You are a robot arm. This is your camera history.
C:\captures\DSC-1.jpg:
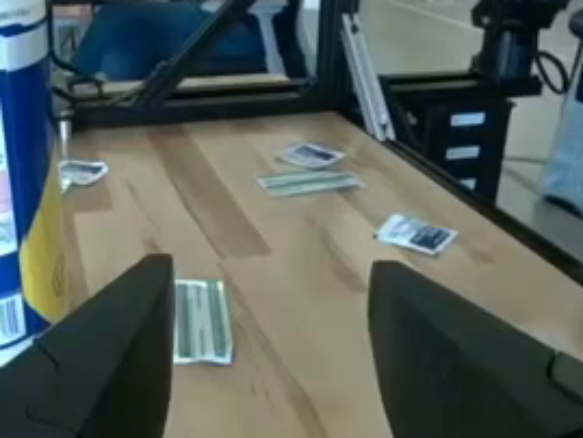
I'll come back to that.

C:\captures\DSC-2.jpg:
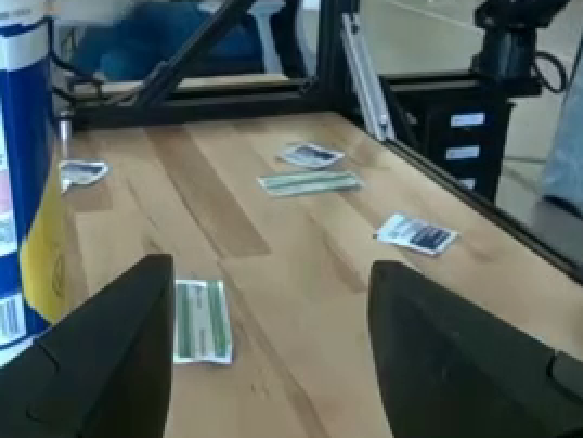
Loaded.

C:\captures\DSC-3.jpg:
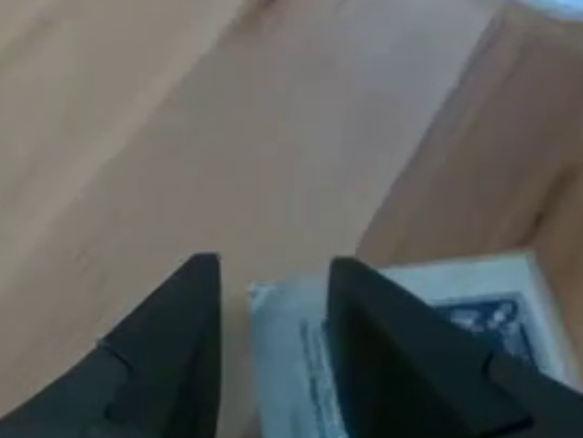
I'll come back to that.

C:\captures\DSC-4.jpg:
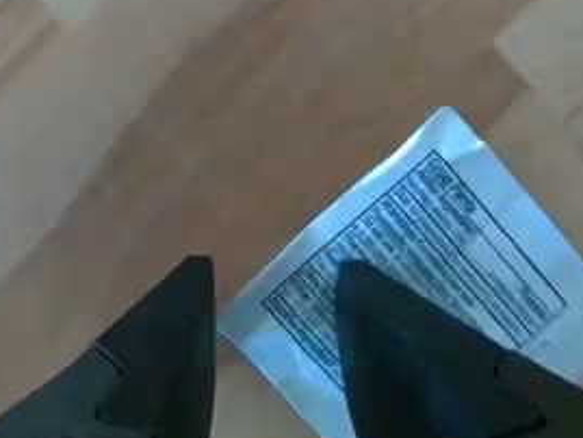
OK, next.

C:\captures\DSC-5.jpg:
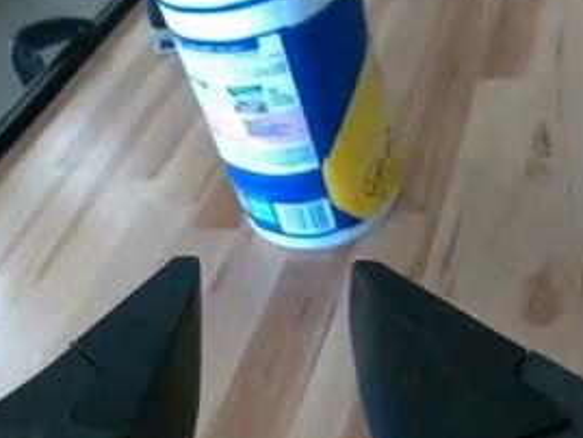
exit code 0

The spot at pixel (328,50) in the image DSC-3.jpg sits 14 centimetres from the camera.
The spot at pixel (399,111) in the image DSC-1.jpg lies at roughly 82 centimetres from the camera.
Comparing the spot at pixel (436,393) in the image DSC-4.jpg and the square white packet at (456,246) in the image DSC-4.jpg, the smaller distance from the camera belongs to the spot at pixel (436,393) in the image DSC-4.jpg.
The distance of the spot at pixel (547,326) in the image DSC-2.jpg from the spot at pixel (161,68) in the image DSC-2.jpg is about 51 centimetres.
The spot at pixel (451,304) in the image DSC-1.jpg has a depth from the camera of 9 centimetres.
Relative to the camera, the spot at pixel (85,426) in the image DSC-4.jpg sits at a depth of 6 centimetres.
